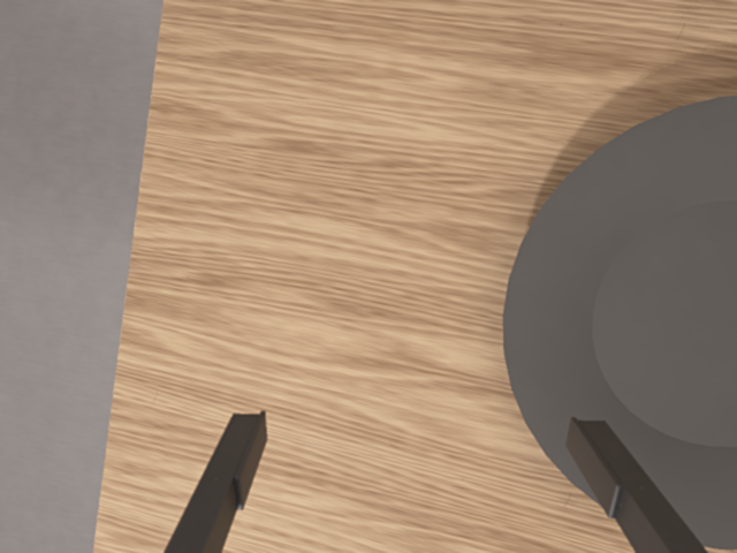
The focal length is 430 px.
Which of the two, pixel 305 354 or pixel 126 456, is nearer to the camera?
pixel 305 354

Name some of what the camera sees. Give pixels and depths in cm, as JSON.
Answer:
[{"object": "plate", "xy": [639, 310], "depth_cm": 20.0}]

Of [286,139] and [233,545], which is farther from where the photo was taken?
[233,545]

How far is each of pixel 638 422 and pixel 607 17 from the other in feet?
0.617

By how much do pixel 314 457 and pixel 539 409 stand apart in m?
0.119

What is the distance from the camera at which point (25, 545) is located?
4.201ft

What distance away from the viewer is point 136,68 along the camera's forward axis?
3.681 feet

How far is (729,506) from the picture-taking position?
19.3 centimetres

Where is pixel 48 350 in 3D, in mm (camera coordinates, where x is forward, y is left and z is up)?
(1221, 908, -211)

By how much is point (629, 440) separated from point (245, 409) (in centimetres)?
19.3

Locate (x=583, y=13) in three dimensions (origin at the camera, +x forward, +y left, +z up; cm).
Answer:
(19.8, -9.9, 12.1)

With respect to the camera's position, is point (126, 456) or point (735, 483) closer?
point (735, 483)

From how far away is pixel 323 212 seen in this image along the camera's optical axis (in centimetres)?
22.2

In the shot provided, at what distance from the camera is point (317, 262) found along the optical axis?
0.224 m

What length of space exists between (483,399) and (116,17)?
4.480 feet

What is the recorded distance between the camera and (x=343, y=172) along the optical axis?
0.219 metres

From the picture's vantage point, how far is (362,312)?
0.732 feet

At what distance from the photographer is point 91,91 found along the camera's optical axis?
45.07 inches
